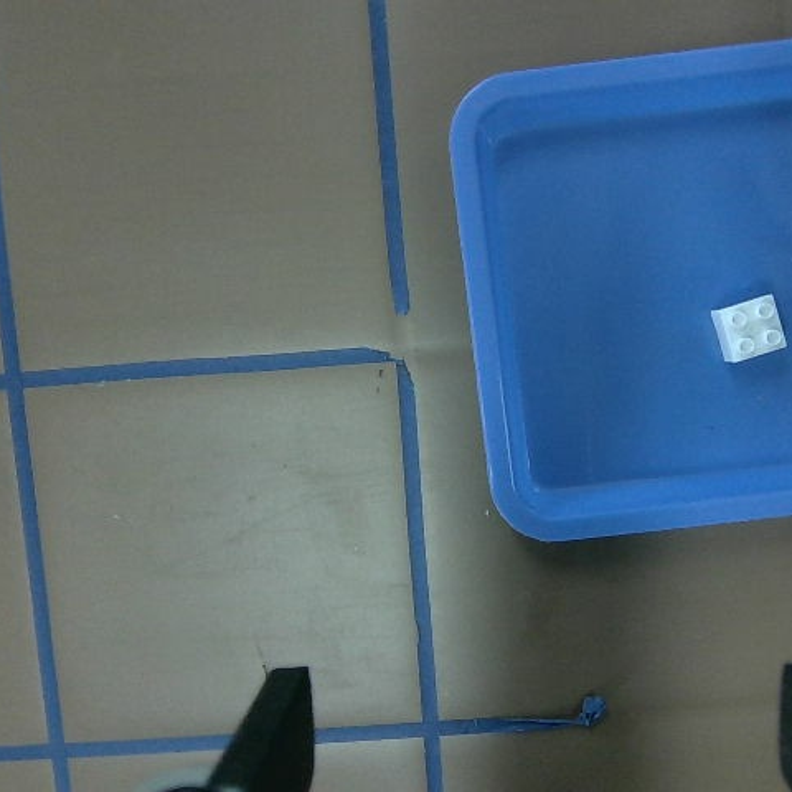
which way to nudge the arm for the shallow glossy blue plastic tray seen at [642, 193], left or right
right

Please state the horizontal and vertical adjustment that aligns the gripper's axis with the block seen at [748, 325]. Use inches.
5.3 inches right, then 2.7 inches up

